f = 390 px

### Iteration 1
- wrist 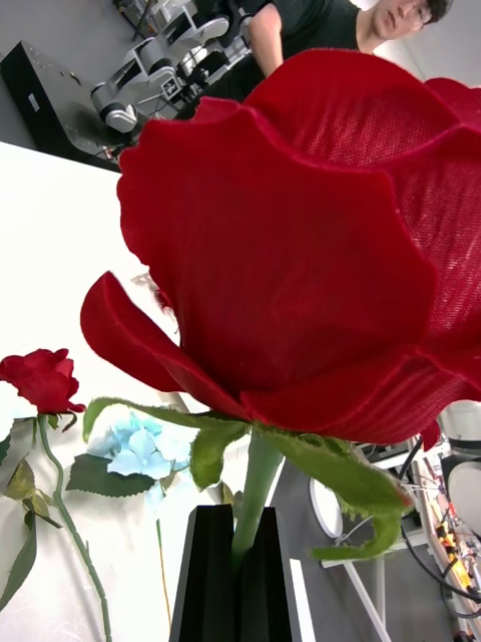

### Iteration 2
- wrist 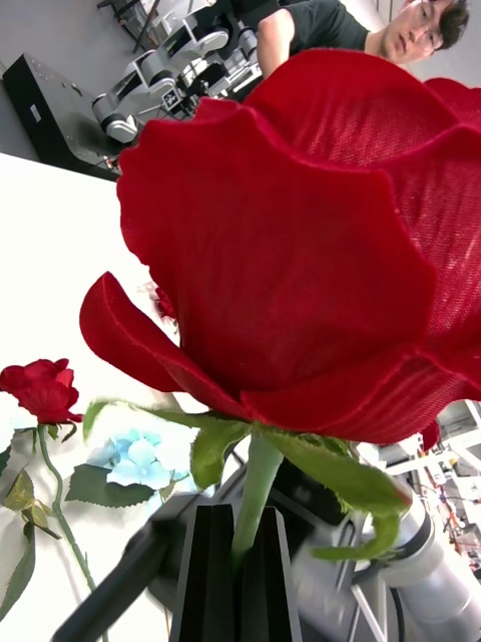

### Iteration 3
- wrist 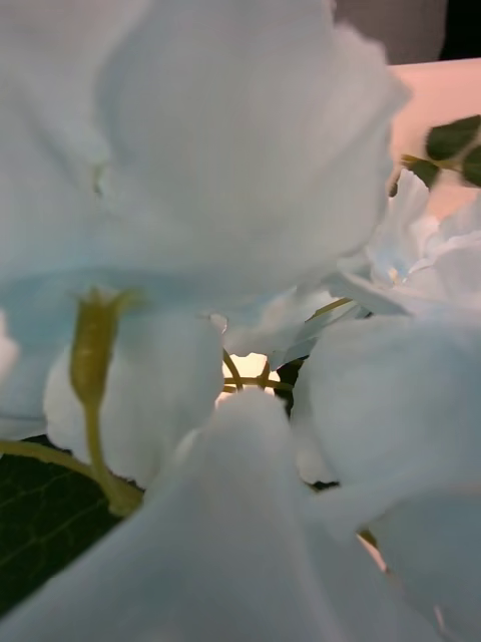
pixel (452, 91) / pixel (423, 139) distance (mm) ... 52
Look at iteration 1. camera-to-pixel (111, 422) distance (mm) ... 488
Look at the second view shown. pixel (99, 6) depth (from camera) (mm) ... 4008
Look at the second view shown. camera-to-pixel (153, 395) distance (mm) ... 601
